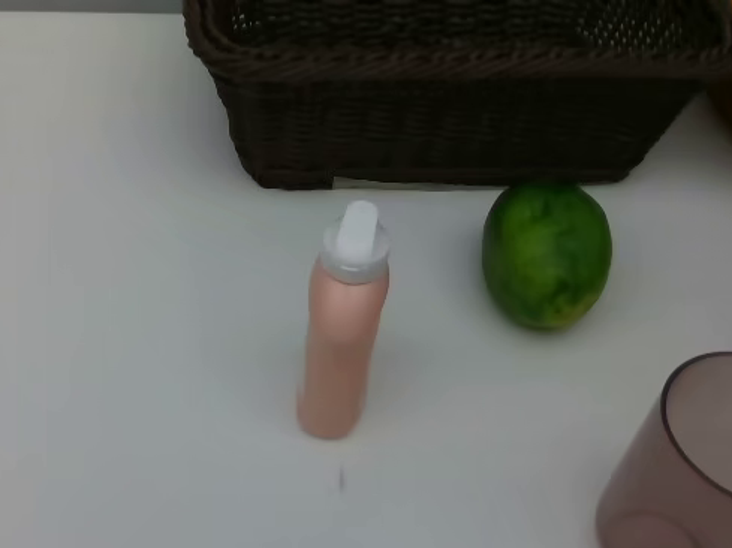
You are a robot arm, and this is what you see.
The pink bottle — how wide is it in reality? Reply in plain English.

It's about 2.9 centimeters across.

